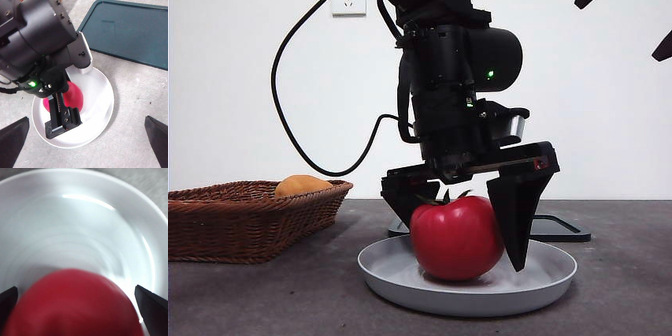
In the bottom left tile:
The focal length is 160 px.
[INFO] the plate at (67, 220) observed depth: 4.7 inches.
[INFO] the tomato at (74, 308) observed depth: 3.6 inches.
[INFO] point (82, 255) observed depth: 5.0 inches.
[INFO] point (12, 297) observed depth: 4.4 inches.
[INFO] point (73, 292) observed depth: 3.9 inches.
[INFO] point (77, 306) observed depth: 3.7 inches.
